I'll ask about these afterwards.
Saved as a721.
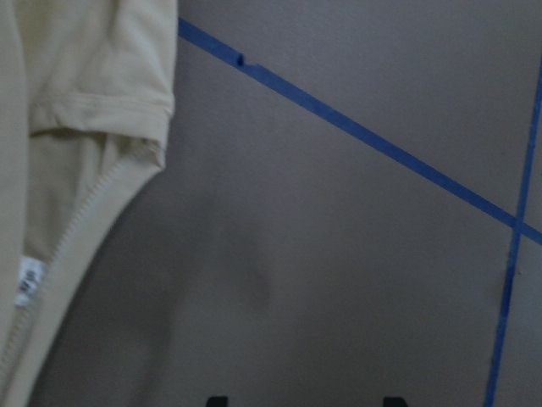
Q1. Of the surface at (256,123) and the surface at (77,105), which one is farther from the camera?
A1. The surface at (256,123).

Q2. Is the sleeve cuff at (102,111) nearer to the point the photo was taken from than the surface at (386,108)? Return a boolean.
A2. True

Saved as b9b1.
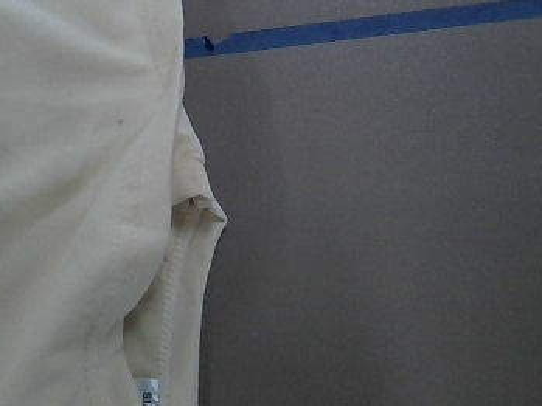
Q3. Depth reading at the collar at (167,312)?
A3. About 28.5 centimeters.

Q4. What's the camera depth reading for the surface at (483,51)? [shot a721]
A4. About 33.0 centimeters.

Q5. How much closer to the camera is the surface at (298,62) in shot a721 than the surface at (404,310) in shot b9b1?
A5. 4.2 centimeters.

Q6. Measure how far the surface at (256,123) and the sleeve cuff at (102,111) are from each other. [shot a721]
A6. About 8.4 centimeters.

